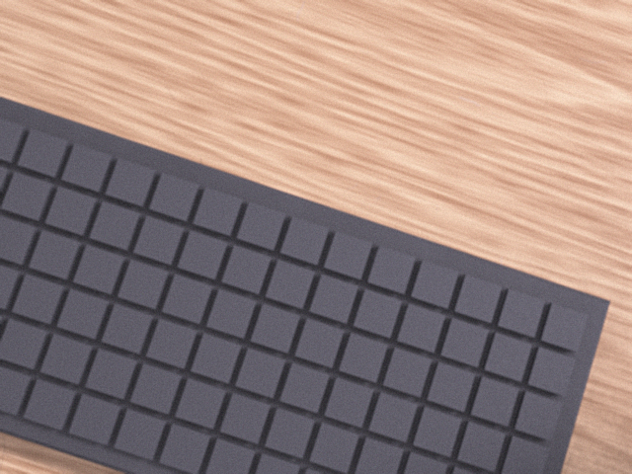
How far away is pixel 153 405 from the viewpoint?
0.968ft

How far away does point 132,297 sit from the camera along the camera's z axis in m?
0.30

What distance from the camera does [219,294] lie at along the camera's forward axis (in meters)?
0.30

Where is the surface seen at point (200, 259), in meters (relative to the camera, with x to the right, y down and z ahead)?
(-0.047, 0.009, 0.301)

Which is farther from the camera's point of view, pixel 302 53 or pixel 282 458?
pixel 302 53

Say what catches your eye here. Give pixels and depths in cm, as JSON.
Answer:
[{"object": "keyboard", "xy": [262, 325], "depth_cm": 30.0}]

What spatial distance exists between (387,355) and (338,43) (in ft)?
0.46

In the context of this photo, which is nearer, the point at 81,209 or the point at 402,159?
the point at 81,209

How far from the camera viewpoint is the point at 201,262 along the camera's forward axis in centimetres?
30.1

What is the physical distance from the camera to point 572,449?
12.50 inches

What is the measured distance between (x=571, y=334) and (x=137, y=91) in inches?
8.40

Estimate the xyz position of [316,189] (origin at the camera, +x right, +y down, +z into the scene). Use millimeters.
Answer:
(0, -21, 323)

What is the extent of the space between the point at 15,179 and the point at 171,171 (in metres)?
0.06

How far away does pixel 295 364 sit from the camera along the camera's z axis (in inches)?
11.77

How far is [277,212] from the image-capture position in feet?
1.00

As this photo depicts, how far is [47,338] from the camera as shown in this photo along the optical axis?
0.30 m

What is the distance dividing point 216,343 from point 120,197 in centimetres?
7.2
